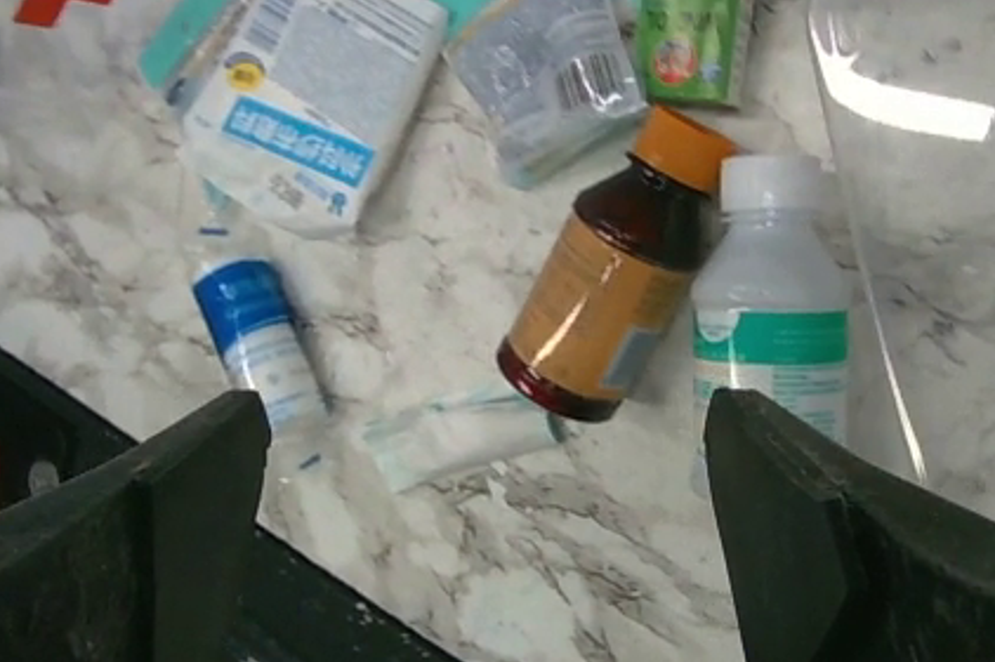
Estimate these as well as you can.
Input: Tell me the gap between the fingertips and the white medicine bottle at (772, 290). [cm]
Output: 13.0 cm
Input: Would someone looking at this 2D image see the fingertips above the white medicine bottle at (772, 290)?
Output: no
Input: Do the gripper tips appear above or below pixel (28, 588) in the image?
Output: above
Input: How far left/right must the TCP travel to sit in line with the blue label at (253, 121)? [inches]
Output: left 4.1 in
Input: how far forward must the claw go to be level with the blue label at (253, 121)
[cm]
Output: 21.9 cm
